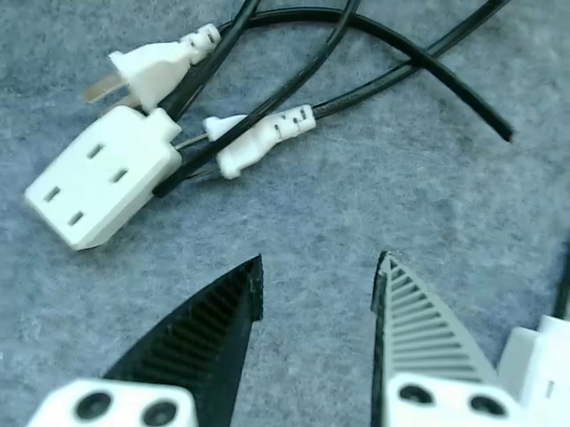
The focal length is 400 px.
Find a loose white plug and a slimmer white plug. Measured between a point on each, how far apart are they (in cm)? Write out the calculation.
Loose white plug: pixel (156, 67), depth ≈ 15.1 cm
Slimmer white plug: pixel (257, 137), depth ≈ 15.5 cm
Offset across the image ≈ 4.5 cm
Depth offset = 15.5 - 15.1 = 0.4 cm
Straight-line distance = √(offset across the image² + depth offset²) = √(4.5² + 0.4²) = 4.5 cm
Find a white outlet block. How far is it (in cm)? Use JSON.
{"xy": [102, 174], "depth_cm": 14.9}
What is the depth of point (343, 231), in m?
0.168
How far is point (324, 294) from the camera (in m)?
0.169
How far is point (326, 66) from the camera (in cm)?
16.6
